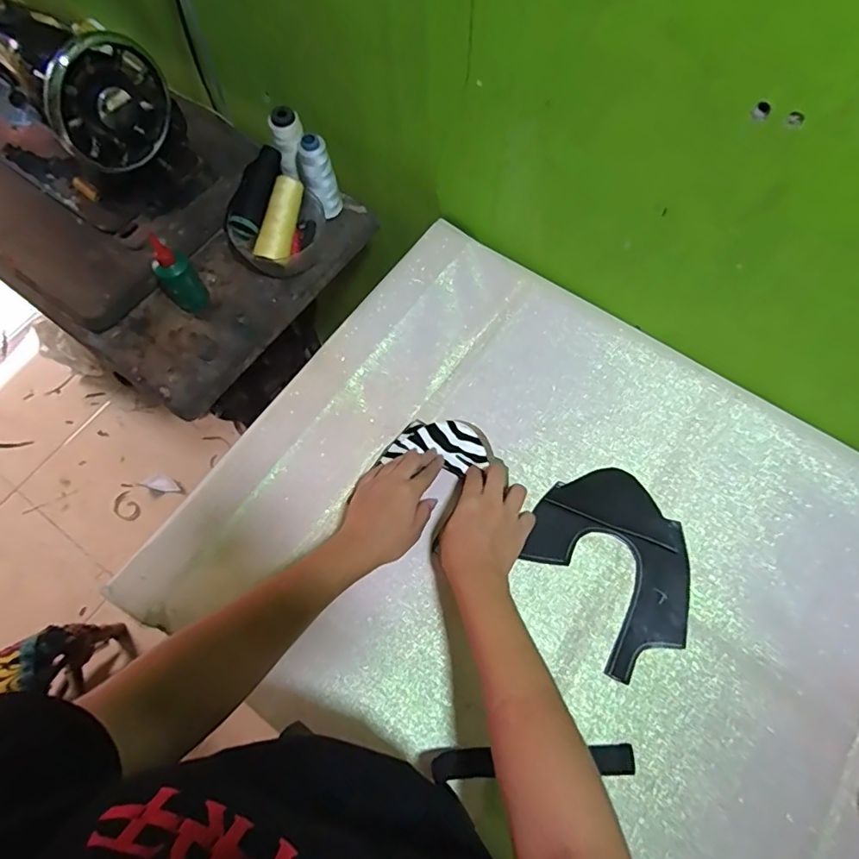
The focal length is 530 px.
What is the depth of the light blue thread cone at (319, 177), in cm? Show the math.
Endpoints: (305, 133), (332, 219)
Actual size ≈ 12.0 cm
Size in the image = √((332 - 305)² + (219 - 133)²) = 90 px
Distance = focal length · actual size / size in the image = 530 · 12.0 / 90 = 70.7 cm
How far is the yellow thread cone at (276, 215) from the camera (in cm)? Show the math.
Endpoints: (297, 179), (270, 261)
Actual size ≈ 11.1 cm
Size in the image = √((297 - 270)² + (261 - 179)²) = 86 px
Distance = focal length · actual size / size in the image = 530 · 11.1 / 86 = 68.4 cm
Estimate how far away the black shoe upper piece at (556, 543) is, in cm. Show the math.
Endpoints: (557, 483), (680, 649)
Actual size ≈ 22.2 cm
Size in the image = √((680 - 557)² + (649 - 483)²) = 207 px
Distance = focal length · actual size / size in the image = 530 · 22.2 / 207 = 56.8 cm
